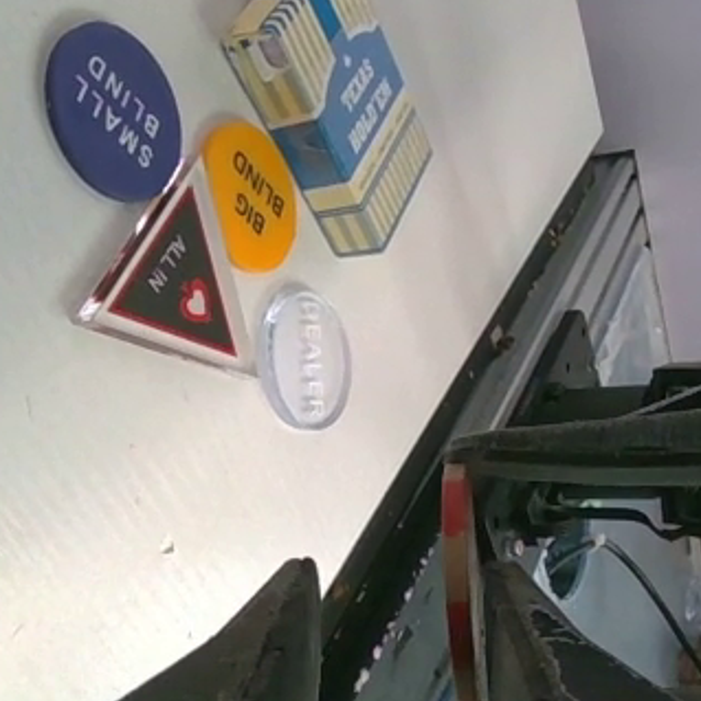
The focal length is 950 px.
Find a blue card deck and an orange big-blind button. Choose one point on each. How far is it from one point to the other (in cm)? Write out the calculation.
Blue card deck: at (332, 62), depth ≈ 32.7 cm
Orange big-blind button: at (249, 194), depth ≈ 31.5 cm
Offset across the image ≈ 5.6 cm
Depth offset = 32.7 - 31.5 = 1.2 cm
Distance = √(offset across the image² + depth offset²) = √(5.6² + 1.2²) = 5.7 cm
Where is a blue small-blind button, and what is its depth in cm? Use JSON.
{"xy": [113, 80], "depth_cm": 26.2}
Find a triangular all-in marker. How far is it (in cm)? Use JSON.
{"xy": [170, 286], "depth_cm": 28.0}
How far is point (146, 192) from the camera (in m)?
0.273
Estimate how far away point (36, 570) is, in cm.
24.0
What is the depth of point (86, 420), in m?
0.256
